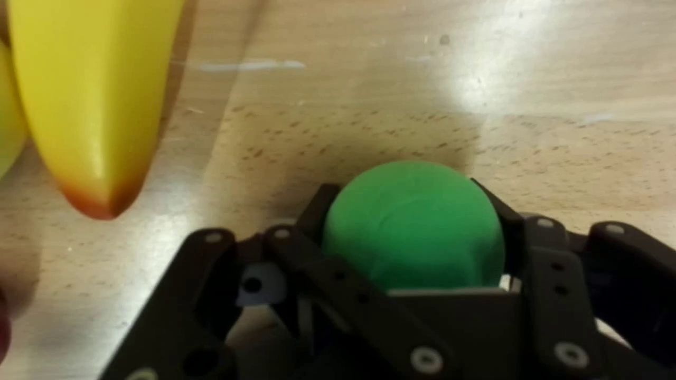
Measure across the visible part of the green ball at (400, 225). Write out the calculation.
True span: about 5.6 cm
Endpoints: (324, 228), (499, 222)
Span in pixels = sqrt((499 - 324)^2 + (228 - 222)^2) = 175 px
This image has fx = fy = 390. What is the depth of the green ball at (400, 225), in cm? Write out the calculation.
Depth = focal length * true span / span in pixels = 390 * 5.6 / 175 = 12.5 cm
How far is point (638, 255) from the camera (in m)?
0.105
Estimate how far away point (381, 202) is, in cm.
12.4
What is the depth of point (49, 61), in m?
0.100
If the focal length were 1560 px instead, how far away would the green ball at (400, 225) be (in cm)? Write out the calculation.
Depth = focal length * true span / span in pixels = 1560 * 5.6 / 175 = 49.9 cm
